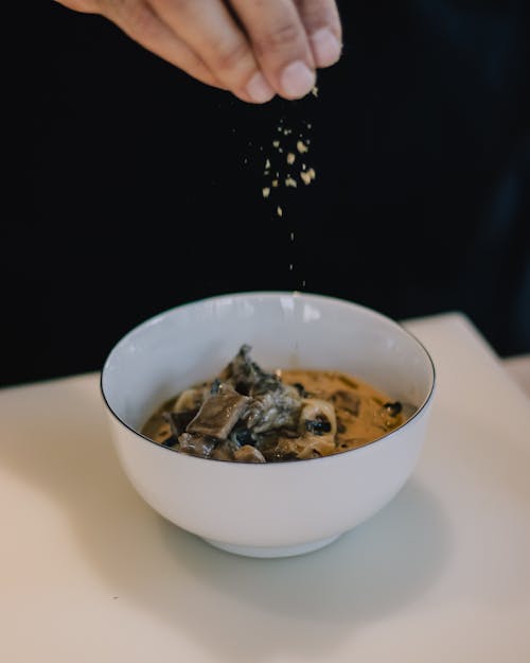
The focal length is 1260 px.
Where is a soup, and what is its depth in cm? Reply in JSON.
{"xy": [275, 415], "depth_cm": 56.2}
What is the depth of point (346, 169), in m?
0.76
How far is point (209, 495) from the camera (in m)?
0.50
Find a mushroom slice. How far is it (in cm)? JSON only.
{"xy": [218, 412], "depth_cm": 54.8}
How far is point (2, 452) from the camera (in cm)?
61.5
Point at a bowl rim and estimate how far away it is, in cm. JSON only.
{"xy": [271, 296], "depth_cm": 62.6}
